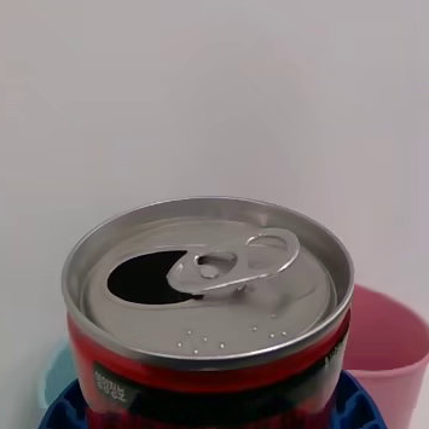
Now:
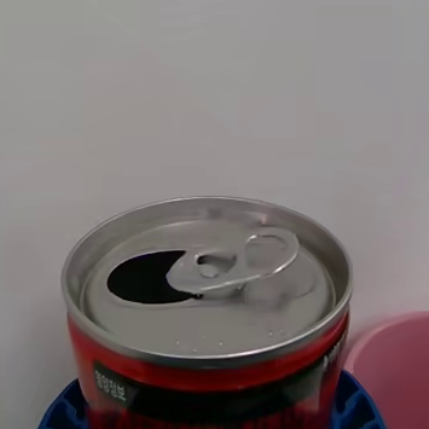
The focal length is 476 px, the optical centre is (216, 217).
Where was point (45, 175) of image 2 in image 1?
[99, 142]
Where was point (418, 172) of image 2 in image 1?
[292, 181]
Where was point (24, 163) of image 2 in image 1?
[92, 135]
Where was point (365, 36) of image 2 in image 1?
[253, 101]
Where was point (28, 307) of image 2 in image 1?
[83, 205]
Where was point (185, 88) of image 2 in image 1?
[163, 113]
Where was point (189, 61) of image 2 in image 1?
[165, 101]
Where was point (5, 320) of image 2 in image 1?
[72, 209]
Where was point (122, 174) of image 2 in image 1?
[132, 148]
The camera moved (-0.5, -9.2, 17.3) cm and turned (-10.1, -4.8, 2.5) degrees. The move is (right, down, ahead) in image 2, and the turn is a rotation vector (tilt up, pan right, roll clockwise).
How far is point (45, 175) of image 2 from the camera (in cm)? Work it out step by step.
Match in image 1: (99, 142)
Lens distortion: small
Without the rotation = (99, 142) rotated by (10.1, 4.8, -2.5) degrees = (131, 59)
Disparity in y = 59 - 175 = -116 px
Pixels from centre = 59 - 217 = -158 px
Depth = (focal length * move down - pixels from centre * move ahead) / disparity = (476 * (-9.2) - (-158) * 17.3) / (-116) = (-4379.2 - (-2733.4)) / (-116) = -1645.8 / (-116) = 14.2 cm
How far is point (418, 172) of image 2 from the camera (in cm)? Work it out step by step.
Match in image 1: (292, 181)
Lens distortion: small
Without the rotation = (292, 181) rotated by (10.1, 4.8, -2.5) degrees = (333, 89)
Disparity in x = 333 - 418 = -85 px
Pixels from centre = 333 - 216 = 117 px
Depth = (focal length * move right - pixels from centre * move ahead) / disparity = (476 * (-0.5) - 117 * 17.3) / (-85) = (-238 - 2024.1) / (-85) = -2262.1 / (-85) = 26.6 cm
